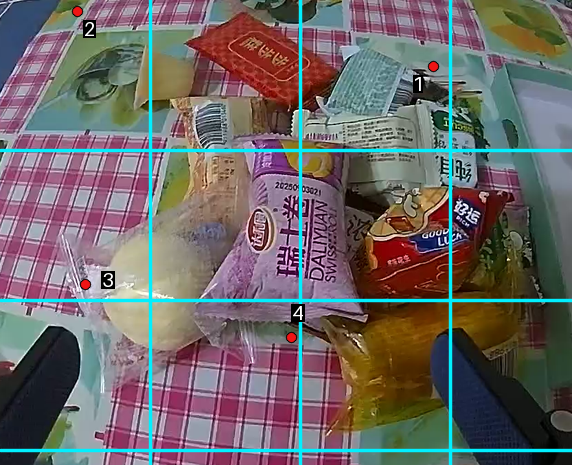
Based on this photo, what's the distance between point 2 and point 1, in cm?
33.5

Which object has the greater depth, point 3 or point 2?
point 2

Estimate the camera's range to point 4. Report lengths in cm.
21.3

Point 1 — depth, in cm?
30.9

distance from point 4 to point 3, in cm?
10.5

